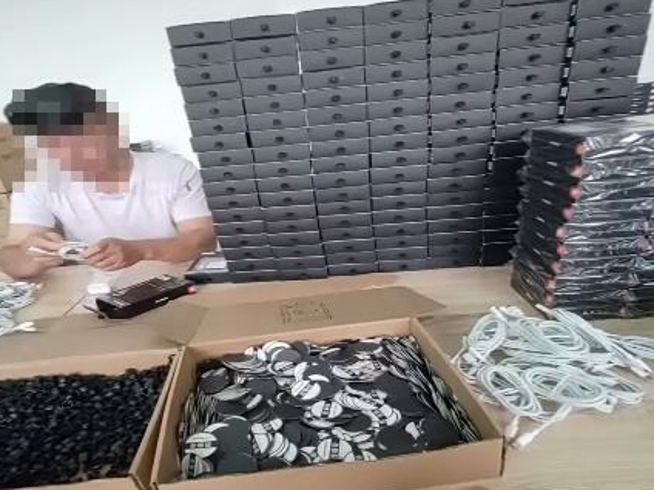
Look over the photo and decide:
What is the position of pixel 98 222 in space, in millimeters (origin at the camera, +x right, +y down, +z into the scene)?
(-596, -74, 1272)

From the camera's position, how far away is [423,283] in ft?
2.952

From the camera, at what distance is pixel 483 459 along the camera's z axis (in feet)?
1.375

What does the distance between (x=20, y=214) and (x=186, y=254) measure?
486 mm

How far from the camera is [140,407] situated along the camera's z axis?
55.3 centimetres

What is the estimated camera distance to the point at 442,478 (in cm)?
42.0

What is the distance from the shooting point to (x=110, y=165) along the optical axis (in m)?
1.134

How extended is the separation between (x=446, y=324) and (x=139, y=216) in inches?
35.63

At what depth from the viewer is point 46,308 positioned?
3.138ft

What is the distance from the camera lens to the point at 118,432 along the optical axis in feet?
1.711

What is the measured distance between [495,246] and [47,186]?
1.039 m

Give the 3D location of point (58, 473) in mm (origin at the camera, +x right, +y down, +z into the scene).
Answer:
(-277, 313, 459)

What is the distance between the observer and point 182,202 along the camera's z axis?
1250mm

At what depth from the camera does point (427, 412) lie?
0.506m

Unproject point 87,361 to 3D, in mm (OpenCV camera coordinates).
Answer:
(-325, 210, 631)
